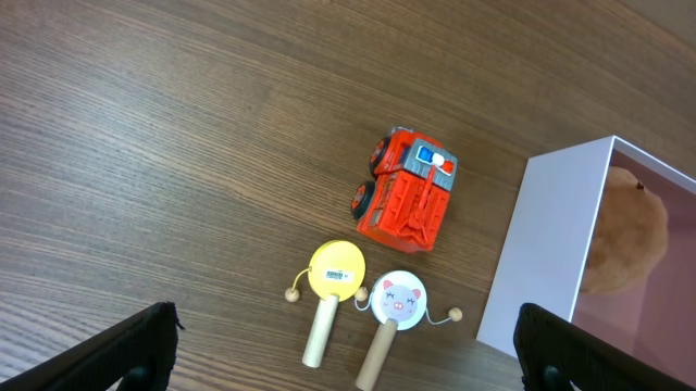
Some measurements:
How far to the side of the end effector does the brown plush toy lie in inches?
Right: 9 inches

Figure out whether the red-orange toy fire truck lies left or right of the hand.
Right

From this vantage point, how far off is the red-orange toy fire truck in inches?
10 inches

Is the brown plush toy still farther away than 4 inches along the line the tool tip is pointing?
Yes

